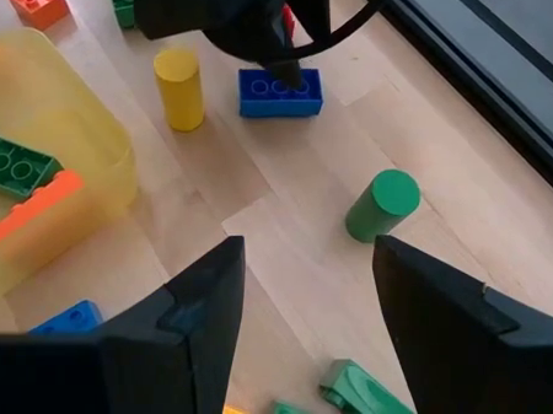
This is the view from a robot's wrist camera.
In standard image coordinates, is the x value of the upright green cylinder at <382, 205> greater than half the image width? Yes
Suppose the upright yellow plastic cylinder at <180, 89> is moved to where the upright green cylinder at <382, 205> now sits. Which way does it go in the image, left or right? Right
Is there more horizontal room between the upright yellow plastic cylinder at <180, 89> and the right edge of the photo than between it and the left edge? Yes
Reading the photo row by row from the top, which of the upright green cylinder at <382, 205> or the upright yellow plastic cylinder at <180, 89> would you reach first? The upright yellow plastic cylinder
